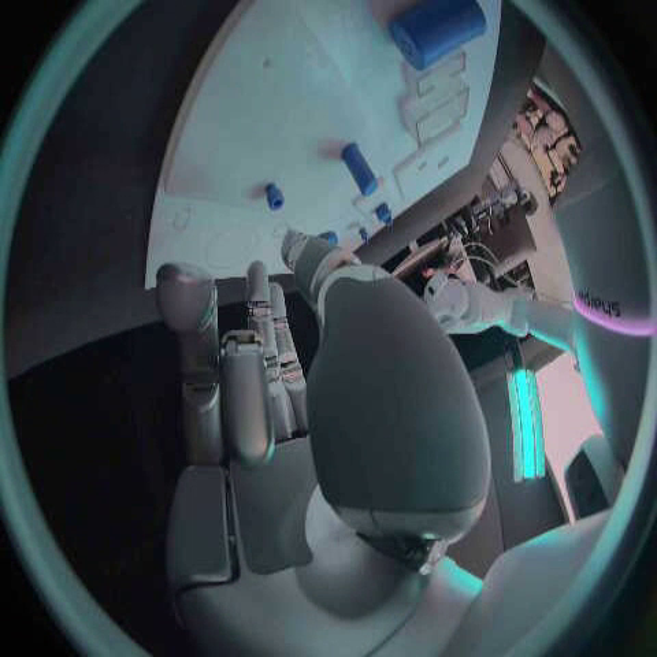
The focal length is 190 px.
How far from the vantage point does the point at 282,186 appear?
146mm

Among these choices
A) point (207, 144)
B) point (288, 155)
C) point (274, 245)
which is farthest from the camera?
point (274, 245)

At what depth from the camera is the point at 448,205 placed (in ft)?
1.475

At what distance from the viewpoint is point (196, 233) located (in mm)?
133

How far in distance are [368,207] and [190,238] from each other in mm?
242

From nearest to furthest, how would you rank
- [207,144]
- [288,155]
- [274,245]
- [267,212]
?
[207,144] → [288,155] → [267,212] → [274,245]

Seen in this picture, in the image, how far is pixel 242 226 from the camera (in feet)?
0.537

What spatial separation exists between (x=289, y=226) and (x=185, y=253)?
0.399 feet

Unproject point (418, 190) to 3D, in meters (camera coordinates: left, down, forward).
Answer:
(-0.172, -0.200, 0.273)

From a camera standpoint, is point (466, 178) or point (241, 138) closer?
point (241, 138)

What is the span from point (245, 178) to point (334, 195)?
0.367ft

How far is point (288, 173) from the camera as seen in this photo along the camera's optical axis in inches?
5.34

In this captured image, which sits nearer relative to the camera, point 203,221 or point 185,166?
point 185,166

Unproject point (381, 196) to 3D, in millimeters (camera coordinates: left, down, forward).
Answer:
(-86, -158, 240)

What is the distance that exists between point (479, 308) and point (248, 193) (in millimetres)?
499

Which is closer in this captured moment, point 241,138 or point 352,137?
point 241,138

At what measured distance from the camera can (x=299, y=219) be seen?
206 millimetres

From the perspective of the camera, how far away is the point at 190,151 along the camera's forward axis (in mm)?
75

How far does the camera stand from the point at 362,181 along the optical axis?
0.420ft

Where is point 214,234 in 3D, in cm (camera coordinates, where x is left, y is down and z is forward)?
(10.5, -7.2, 14.9)

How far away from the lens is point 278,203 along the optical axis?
0.131 m

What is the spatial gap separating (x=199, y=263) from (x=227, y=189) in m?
0.082

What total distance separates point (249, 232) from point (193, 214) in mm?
67
